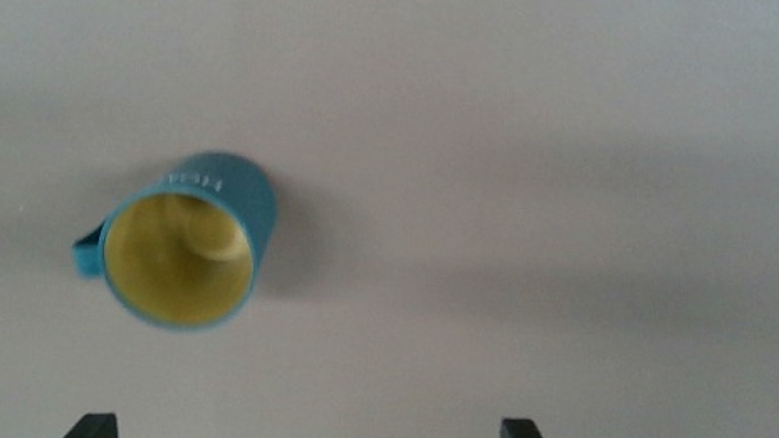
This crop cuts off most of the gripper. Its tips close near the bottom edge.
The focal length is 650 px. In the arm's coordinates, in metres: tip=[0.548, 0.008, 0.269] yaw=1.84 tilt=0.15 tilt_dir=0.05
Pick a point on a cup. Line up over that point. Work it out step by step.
Cup: pixel (177, 252)
Spot straight below the gripper: (351, 178)
Error right in the image ≈ -0.111 m
Error up in the image ≈ -0.042 m
Image right, in the arm's axes = (cos(yaw), sin(yaw)) = (cos(1.84), sin(1.84)) = (-0.266, 0.964)
Image up, in the arm's axes = (-sin(yaw), cos(yaw)) = (-0.964, -0.266)
Move = error right × image right + error up × image up = -0.111 × (-0.266, 0.964) + (-0.042) × (-0.964, -0.266) = (0.070, -0.096) m
New position = tip + move = (0.548, 0.008) + (0.070, -0.096) = (0.618, -0.088) m
Length of the move = √(0.070² + (-0.096)²) = 0.119 m
Lined up already (within 0.02 m)? 0.119 ≥ 0.02, so no
